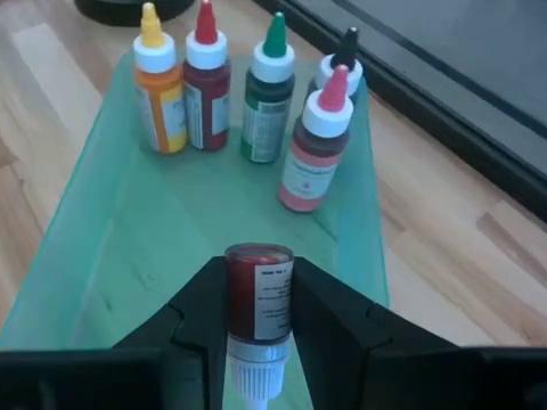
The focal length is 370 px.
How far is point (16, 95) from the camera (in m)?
0.357
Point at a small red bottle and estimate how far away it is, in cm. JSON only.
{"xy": [206, 67], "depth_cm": 24.9}
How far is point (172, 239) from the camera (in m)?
0.276
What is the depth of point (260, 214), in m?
0.289
